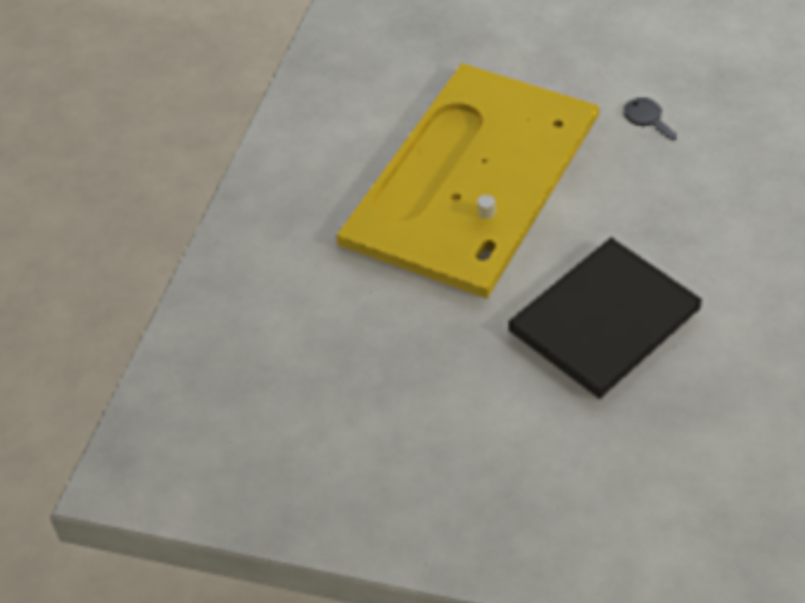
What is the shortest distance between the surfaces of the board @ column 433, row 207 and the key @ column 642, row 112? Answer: Approximately 1.7 cm.
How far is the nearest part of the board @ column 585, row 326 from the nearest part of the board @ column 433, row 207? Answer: Approximately 2.7 cm.
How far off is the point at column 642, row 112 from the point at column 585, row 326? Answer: Approximately 20.7 cm.
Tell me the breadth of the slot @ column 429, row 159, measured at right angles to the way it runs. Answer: Approximately 3.7 cm.
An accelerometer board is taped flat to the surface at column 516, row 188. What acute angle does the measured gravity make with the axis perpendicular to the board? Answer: Approximately 0°.
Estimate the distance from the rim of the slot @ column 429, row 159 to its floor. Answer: Approximately 0.6 cm.
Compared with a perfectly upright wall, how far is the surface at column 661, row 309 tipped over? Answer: Approximately 90°.
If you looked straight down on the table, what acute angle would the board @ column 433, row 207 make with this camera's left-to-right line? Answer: Approximately 63°.
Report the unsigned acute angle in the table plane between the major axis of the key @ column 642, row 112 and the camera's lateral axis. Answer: Approximately 56°.
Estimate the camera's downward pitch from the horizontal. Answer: Approximately 51°.
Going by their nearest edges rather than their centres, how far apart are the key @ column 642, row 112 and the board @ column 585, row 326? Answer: Approximately 11.1 cm.
